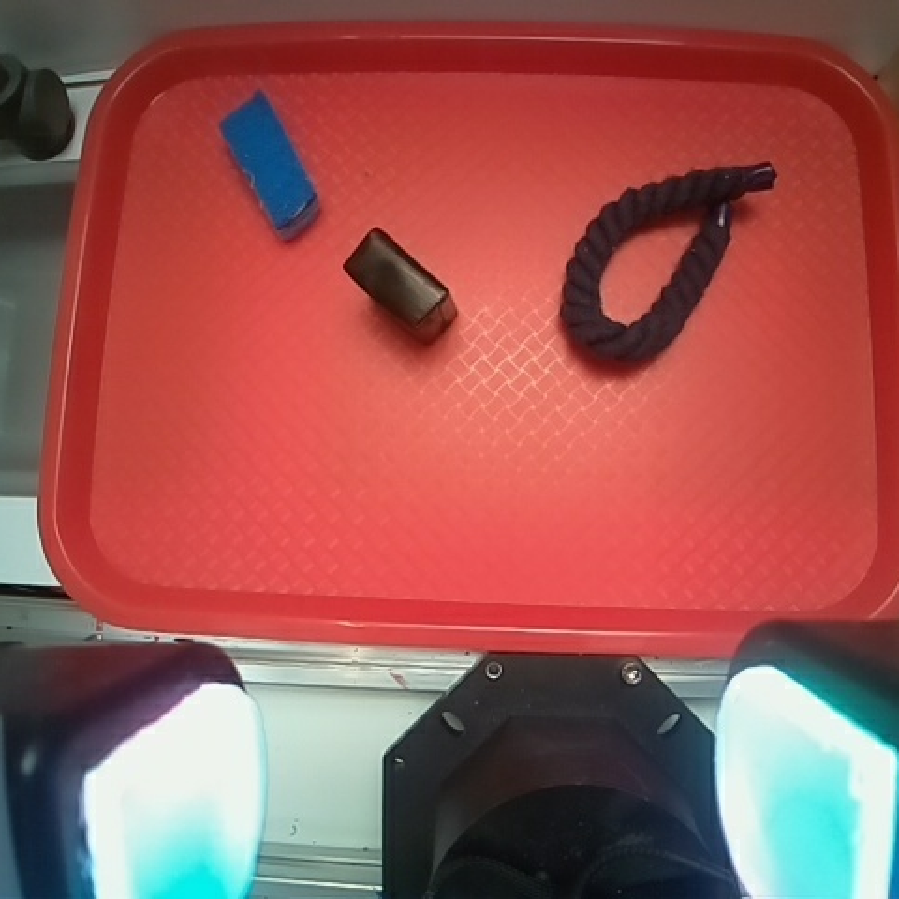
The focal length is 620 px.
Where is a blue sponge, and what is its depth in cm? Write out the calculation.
Location: (251, 130)
Edge pixels: (248, 179), (294, 153)
Size in the image = √((294 − 248)² + (179 − 153)²) = 53 px
Actual size ≈ 2.6 cm
Depth = focal length × actual size ÷ size in the image = 620 × 2.6 ÷ 53 = 30.4 cm
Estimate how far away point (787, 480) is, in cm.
28.9
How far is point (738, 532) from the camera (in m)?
0.287
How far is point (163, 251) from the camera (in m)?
0.307
